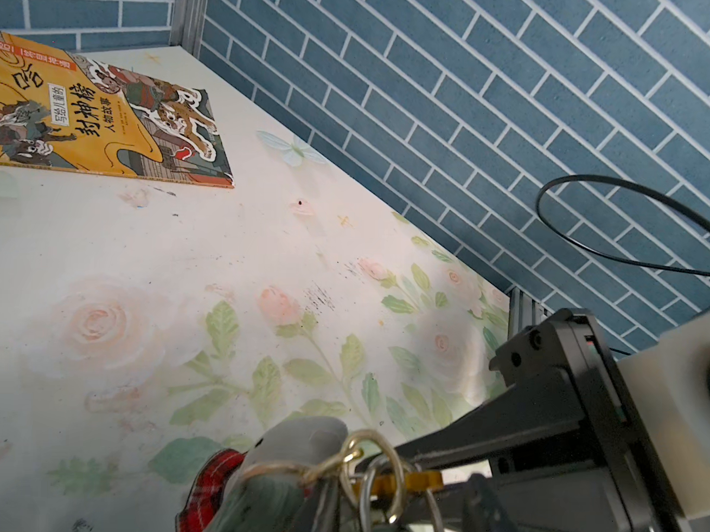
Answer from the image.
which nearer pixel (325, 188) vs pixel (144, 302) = pixel (144, 302)
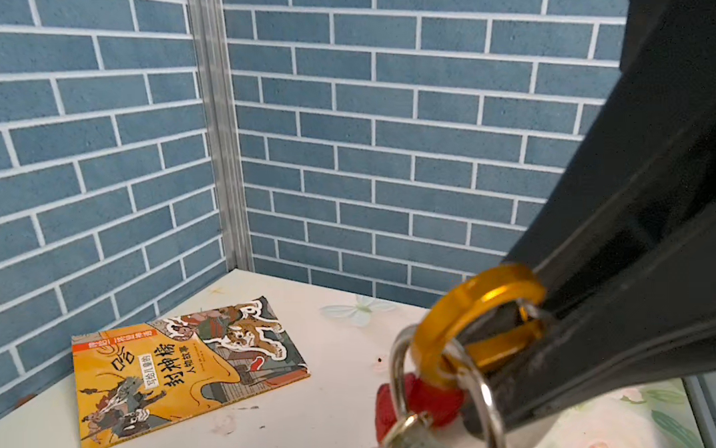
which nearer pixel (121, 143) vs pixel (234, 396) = pixel (234, 396)
